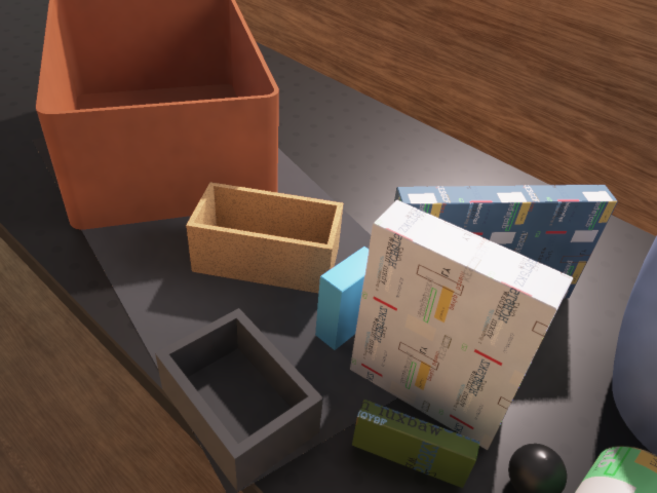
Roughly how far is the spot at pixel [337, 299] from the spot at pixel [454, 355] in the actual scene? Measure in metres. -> Around 0.106 m
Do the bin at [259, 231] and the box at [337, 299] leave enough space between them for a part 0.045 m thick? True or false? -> False
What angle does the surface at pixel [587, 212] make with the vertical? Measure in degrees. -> Around 0 degrees
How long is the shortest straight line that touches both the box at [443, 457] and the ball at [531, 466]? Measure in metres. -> Around 0.026 m
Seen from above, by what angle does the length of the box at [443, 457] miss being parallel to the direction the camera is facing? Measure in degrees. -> Around 73 degrees
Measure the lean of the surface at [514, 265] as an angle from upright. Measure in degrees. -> Around 90 degrees
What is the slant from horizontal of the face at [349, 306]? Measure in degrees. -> Around 90 degrees
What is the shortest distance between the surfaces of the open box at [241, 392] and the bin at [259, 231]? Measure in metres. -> Around 0.076 m
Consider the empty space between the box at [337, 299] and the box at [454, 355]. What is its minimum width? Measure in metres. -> Around 0.017 m
